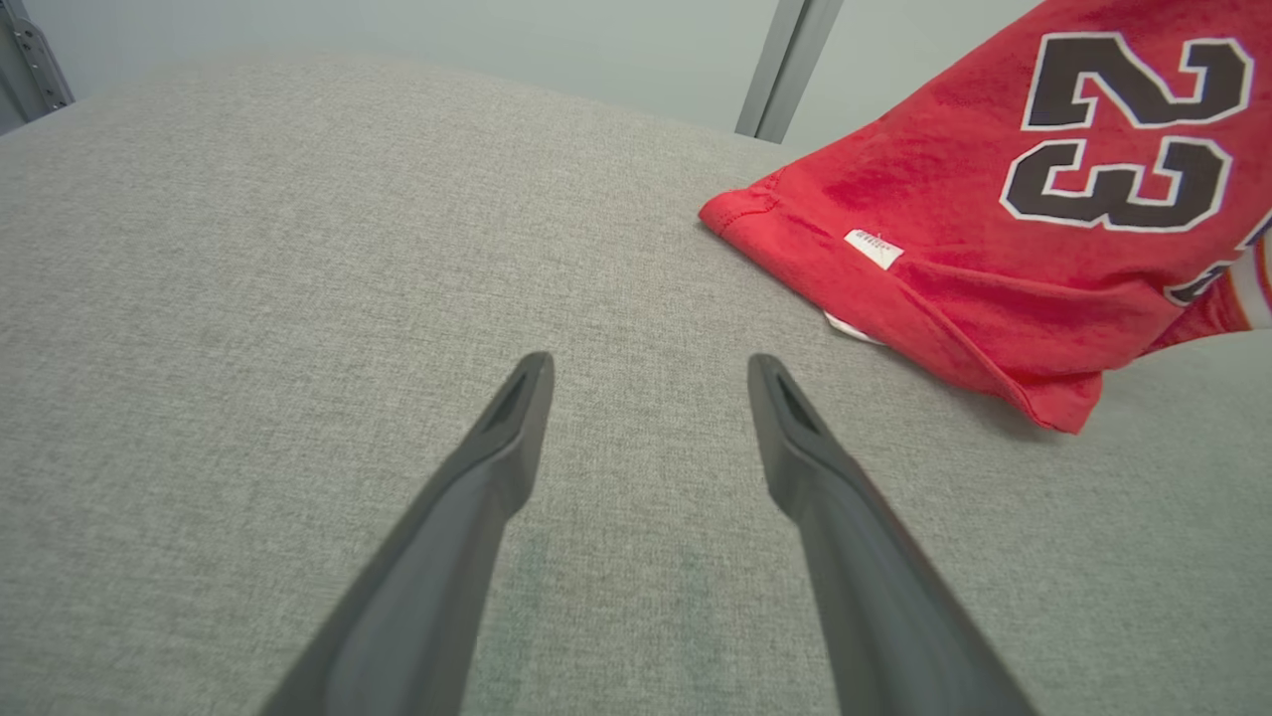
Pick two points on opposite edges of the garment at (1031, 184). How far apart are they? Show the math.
Real span ~ 16.0 cm
Opposite edges: (958, 61), (1134, 358)
Apparent span = sqrt((1134 - 958)**2 + (358 - 61)**2) = 345 px
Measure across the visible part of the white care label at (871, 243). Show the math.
Real span ~ 2.6 cm
Opposite edges: (853, 230), (894, 260)
Apparent span = sqrt((894 - 853)**2 + (260 - 230)**2) = 51 px
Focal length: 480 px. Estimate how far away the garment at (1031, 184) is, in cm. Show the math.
Distance = focal length * real span / apparent span = 480 * 16.0 / 345 = 22.3 cm
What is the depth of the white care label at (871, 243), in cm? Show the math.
Distance = focal length * real span / apparent span = 480 * 2.6 / 51 = 24.5 cm
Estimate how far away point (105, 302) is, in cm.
15.9
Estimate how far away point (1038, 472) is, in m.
0.199
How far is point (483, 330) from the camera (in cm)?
18.6
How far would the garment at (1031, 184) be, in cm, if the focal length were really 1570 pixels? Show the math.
Distance = focal length * real span / apparent span = 1570 * 16.0 / 345 = 72.8 cm
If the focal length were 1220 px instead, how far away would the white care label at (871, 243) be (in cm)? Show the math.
Distance = focal length * real span / apparent span = 1220 * 2.6 / 51 = 62.2 cm
